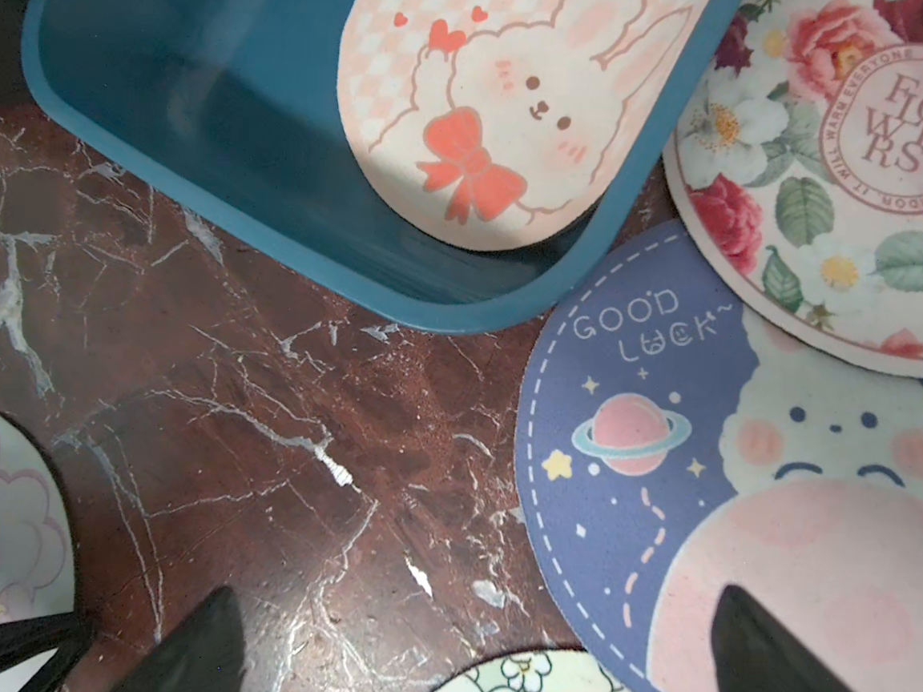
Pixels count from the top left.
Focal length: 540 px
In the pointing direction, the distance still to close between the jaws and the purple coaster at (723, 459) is 4 inches.
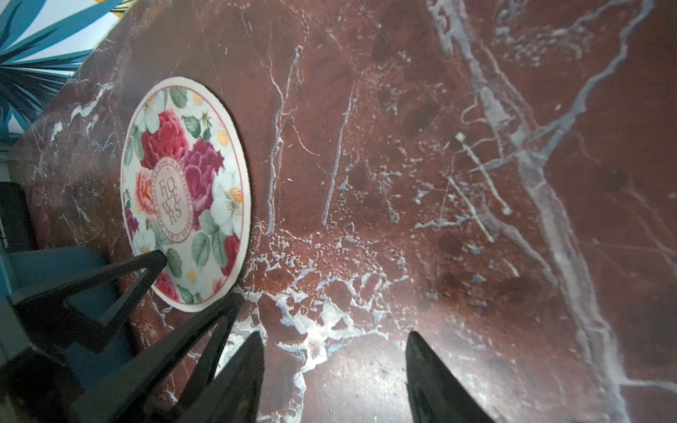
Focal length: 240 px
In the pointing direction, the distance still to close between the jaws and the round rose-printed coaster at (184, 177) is 5 inches.
